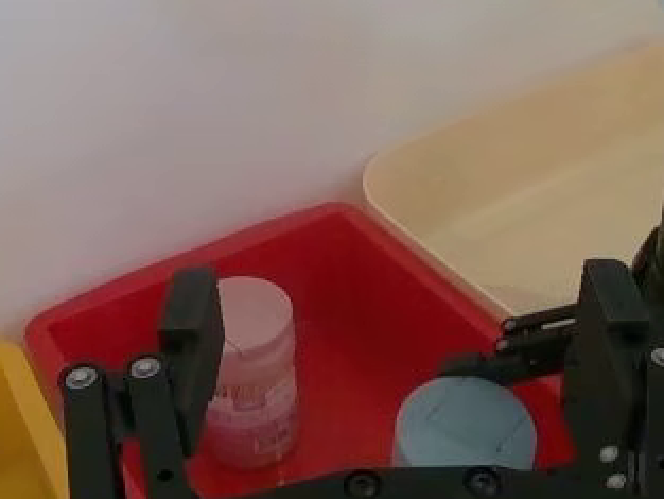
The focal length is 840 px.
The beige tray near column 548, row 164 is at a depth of 60 cm.
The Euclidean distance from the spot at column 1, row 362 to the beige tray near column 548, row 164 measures 39 cm.
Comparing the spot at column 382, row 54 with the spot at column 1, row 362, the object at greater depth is the spot at column 382, row 54.
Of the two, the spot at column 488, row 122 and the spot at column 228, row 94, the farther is the spot at column 488, row 122.
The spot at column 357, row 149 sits 50 cm from the camera.
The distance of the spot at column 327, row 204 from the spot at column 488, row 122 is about 15 cm.
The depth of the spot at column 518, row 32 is 53 cm.
